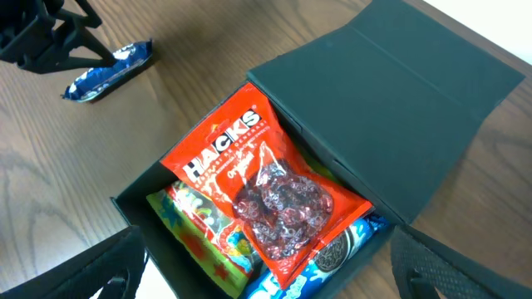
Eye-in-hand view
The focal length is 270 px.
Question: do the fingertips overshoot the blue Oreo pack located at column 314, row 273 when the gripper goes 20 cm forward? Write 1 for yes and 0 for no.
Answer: 1

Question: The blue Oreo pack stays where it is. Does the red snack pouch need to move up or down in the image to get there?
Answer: down

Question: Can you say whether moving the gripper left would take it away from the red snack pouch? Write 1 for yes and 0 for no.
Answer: 0

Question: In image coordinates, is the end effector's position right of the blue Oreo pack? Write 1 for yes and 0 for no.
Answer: 0

